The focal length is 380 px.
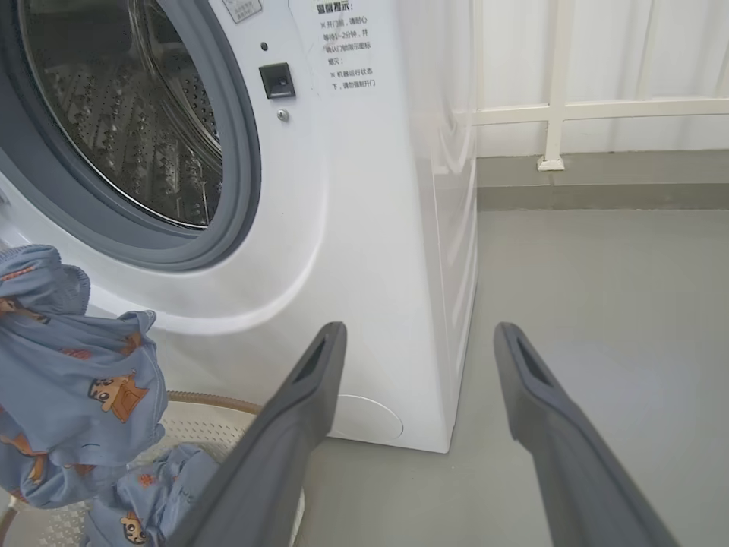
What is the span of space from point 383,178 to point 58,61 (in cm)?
45.1

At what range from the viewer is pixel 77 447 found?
289 mm

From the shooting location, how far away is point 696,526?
33.1 cm

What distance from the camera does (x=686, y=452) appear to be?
387 mm

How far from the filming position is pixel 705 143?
32.48 inches

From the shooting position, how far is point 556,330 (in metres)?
0.57

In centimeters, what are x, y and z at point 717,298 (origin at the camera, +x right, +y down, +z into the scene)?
(58.2, 4.3, 54.4)

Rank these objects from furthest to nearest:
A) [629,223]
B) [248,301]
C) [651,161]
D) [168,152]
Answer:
[651,161], [629,223], [168,152], [248,301]

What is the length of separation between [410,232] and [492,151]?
0.83 meters

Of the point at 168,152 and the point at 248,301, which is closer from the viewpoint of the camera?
the point at 248,301

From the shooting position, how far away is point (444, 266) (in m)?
0.34

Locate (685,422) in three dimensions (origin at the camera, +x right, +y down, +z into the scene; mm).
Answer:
(398, 186, 413)

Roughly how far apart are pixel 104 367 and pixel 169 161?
419mm

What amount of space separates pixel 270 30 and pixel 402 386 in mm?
316

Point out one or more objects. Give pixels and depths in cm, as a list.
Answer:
- white railing (644, 106): 76.2 cm
- round filter cap (370, 416): 43.1 cm

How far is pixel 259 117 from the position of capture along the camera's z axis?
270 millimetres

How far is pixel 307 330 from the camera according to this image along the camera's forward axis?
367mm

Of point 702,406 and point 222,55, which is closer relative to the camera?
point 222,55
